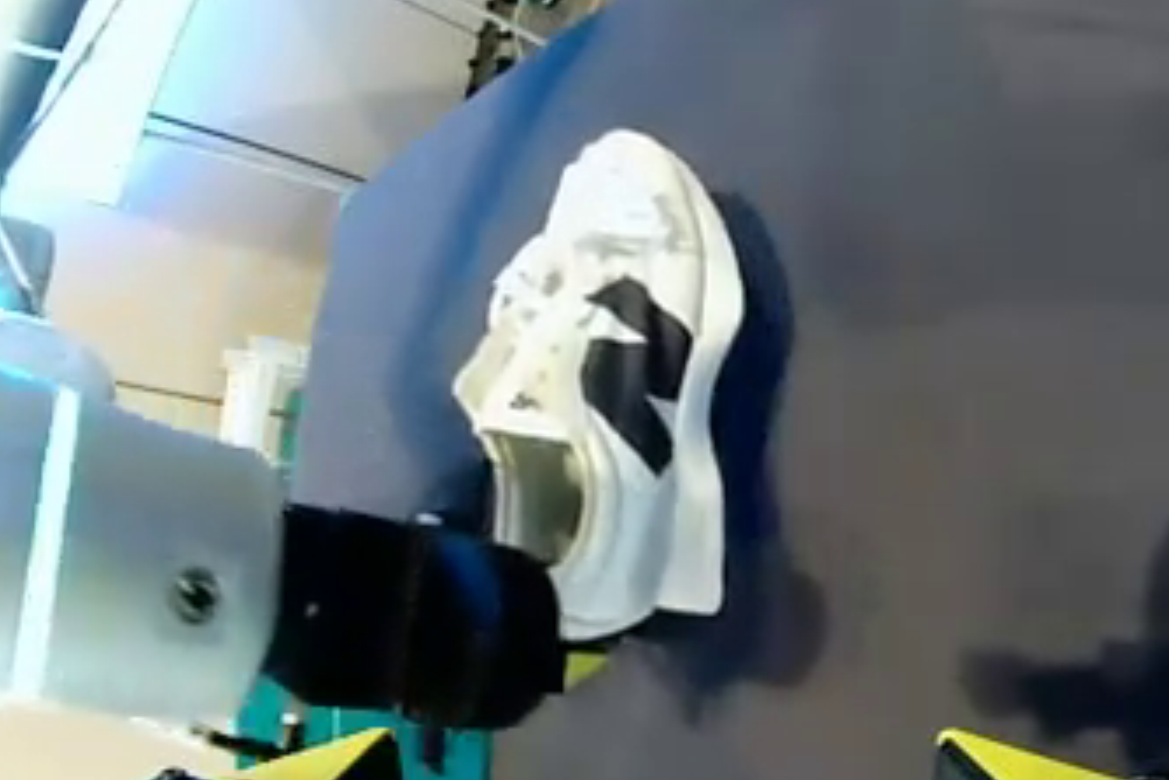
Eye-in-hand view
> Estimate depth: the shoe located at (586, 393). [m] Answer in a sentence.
It's about 0.337 metres away.
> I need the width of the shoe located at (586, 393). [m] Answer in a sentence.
My estimate is 0.128 metres.
